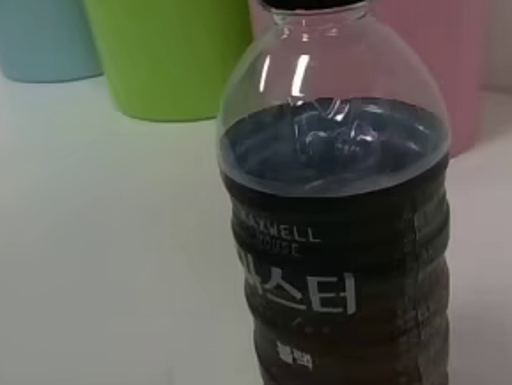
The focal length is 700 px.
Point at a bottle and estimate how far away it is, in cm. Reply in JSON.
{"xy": [337, 219], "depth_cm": 18.0}
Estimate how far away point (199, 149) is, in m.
0.477
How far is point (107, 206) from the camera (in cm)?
42.2
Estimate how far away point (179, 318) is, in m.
0.329
